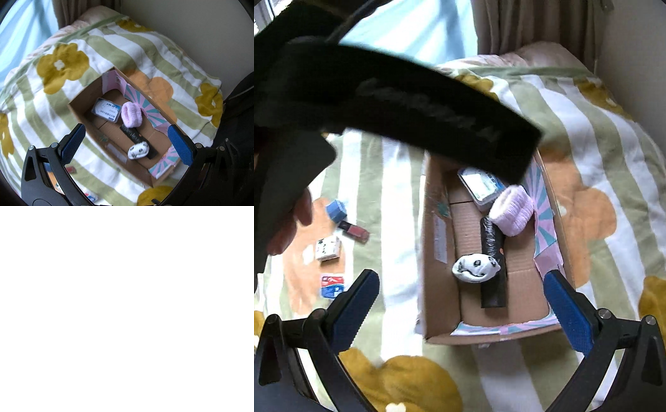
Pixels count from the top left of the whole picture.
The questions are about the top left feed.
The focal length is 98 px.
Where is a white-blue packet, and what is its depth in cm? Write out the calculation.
Position in the image: (106, 111)
Opposite edges: (94, 104), (119, 115)
Apparent size = sqrt((119 - 94)^2 + (115 - 104)^2) = 27 px
Physical size ≈ 8.0 cm
Distance from the camera = focal length * physical size / apparent size = 98 * 8.0 / 27 = 29.0 cm
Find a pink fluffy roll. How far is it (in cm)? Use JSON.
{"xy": [131, 116], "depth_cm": 26.3}
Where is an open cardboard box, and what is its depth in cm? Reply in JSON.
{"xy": [79, 103], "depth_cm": 23.9}
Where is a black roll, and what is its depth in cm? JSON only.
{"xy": [136, 136], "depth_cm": 25.9}
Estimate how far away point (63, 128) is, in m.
0.25
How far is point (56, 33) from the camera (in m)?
0.37
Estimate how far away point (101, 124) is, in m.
0.28
